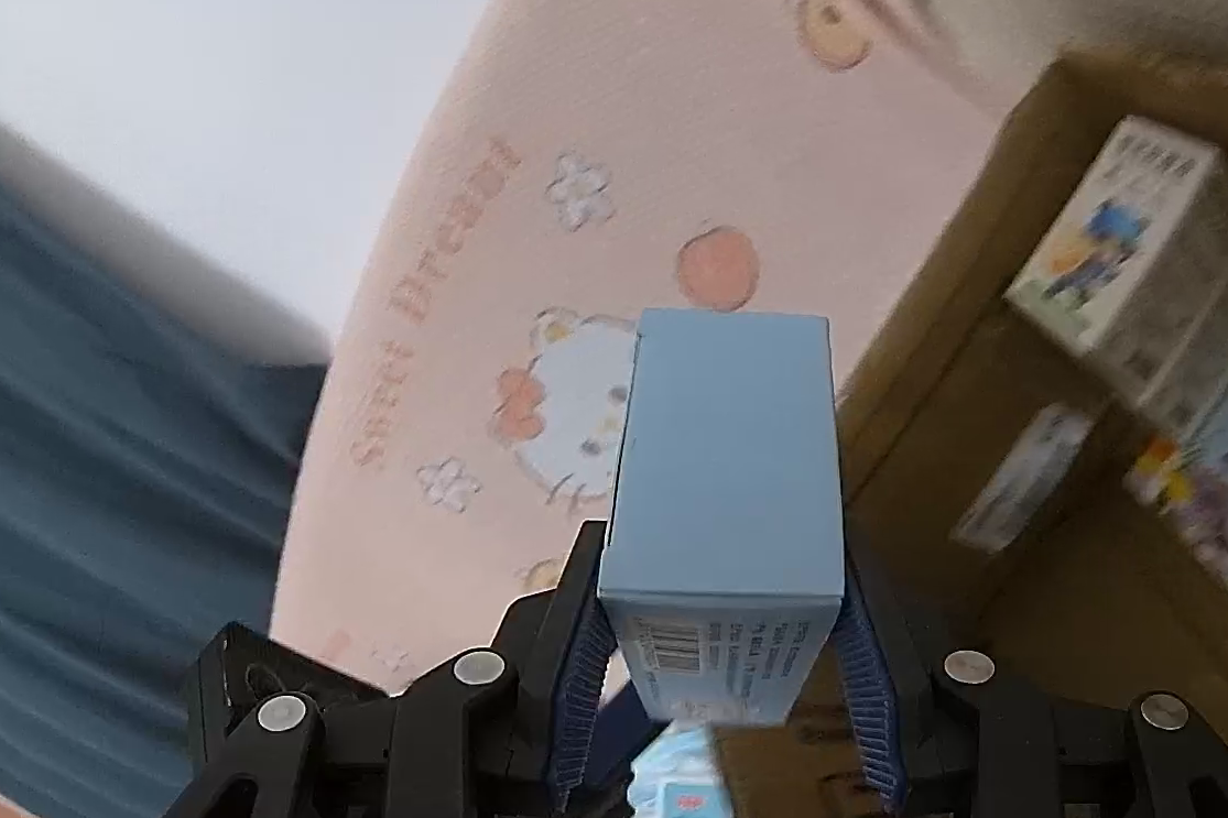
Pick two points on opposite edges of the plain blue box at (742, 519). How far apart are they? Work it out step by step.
Physical size: about 3.8 cm
Edge pixels: (613, 511), (843, 527)
Apparent size = sqrt((843 - 613)^2 + (527 - 511)^2) = 231 px
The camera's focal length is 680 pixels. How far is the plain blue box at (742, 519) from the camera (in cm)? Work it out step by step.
Distance = focal length * physical size / apparent size = 680 * 3.8 / 231 = 11.2 cm
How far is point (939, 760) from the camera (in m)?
0.064
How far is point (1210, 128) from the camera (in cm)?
19.0
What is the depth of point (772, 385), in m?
0.123
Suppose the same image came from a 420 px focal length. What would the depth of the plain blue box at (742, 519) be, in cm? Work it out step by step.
Distance = focal length * physical size / apparent size = 420 * 3.8 / 231 = 6.9 cm
